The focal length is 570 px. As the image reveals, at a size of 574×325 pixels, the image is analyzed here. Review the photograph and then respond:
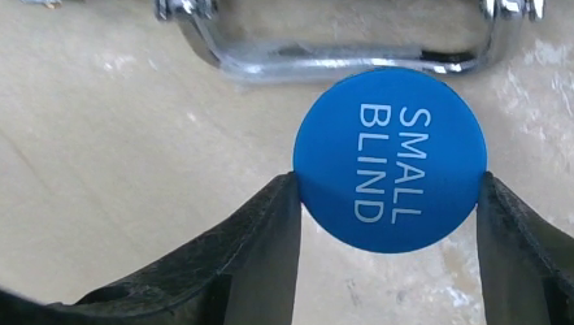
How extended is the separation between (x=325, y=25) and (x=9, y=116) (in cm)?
13.3

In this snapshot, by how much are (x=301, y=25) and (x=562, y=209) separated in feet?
0.400

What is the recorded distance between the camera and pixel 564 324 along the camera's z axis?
0.069 m

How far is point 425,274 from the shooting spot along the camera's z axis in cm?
22.4

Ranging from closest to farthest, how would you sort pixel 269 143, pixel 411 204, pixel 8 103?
pixel 411 204
pixel 269 143
pixel 8 103

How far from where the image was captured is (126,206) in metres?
0.246

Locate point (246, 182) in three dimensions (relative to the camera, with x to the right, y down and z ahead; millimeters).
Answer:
(-15, 8, 231)

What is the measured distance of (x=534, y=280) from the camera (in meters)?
0.083

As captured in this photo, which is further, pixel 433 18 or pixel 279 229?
pixel 433 18

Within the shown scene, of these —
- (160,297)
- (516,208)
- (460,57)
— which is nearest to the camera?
(160,297)

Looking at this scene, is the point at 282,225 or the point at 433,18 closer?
the point at 282,225

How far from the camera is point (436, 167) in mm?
139

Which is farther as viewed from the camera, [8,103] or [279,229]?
[8,103]

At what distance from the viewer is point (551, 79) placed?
192 mm

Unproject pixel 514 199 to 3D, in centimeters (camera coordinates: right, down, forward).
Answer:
(4.9, 0.8, 11.7)

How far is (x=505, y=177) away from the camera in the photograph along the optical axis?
206 mm

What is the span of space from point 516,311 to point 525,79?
0.123 meters

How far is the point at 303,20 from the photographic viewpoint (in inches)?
8.19

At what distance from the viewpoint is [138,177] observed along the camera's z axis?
0.793ft

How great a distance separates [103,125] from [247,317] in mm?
169

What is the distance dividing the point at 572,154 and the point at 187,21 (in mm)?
146

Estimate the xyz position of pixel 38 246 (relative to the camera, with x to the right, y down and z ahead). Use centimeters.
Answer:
(-10.1, 3.4, 26.1)
